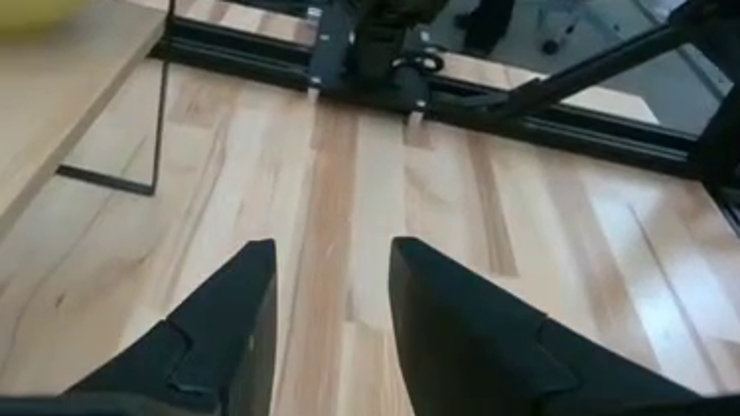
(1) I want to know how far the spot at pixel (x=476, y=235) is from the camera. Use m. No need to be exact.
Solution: 0.56 meters
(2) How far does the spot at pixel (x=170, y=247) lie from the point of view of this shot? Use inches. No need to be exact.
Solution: 18 inches
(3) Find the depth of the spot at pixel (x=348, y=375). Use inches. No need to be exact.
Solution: 16 inches
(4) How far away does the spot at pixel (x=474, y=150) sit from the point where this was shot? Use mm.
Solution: 668 millimeters
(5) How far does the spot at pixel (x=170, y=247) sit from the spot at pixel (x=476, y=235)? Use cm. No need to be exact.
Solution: 26 centimeters
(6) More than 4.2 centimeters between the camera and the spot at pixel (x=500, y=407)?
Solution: yes
